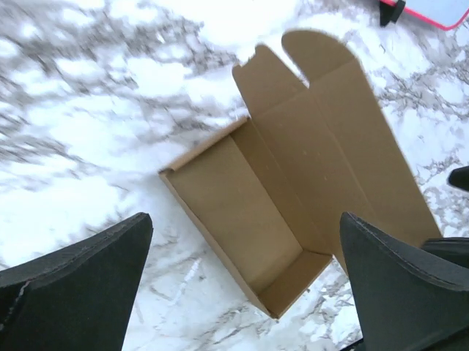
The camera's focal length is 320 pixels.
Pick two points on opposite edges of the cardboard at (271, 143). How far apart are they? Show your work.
Actual size ≈ 22.2 cm
Endpoints: (234, 68), (330, 260)
Size in pixels = √((330 − 234)² + (260 − 68)²) = 215 px
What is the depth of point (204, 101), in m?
0.342
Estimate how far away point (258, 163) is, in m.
0.346
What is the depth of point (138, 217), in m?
0.136
